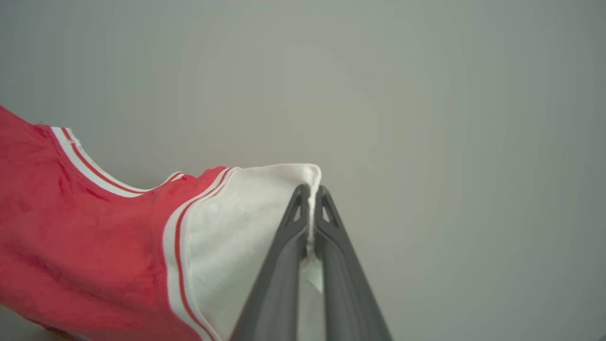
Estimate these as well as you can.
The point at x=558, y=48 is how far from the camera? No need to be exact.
22 cm
